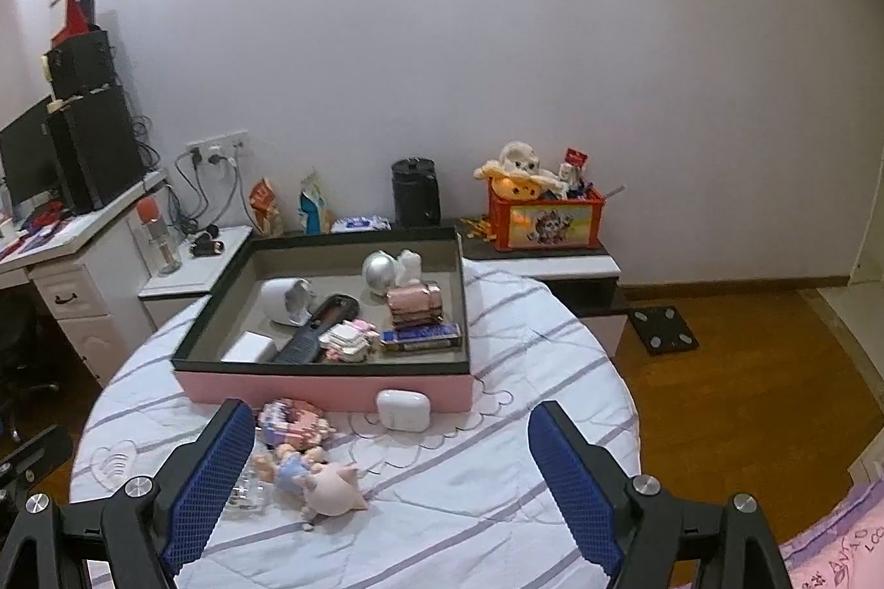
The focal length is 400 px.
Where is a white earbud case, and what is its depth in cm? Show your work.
Location: (402, 408)
Opposite edges: (377, 409), (431, 413)
Span in the image = √((431 - 377)² + (413 - 409)²) = 54 px
Real span ≈ 4.3 cm
Depth = focal length × real span / span in the image = 400 × 4.3 / 54 = 31.9 cm
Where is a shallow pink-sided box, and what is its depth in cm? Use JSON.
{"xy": [332, 383], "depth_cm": 32.3}
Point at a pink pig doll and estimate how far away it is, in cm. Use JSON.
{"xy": [332, 490], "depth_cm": 24.7}
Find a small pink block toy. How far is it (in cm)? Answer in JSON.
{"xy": [294, 423], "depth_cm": 32.5}
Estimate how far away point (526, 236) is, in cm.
107.9
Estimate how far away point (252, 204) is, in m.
1.169
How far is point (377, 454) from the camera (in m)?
0.305
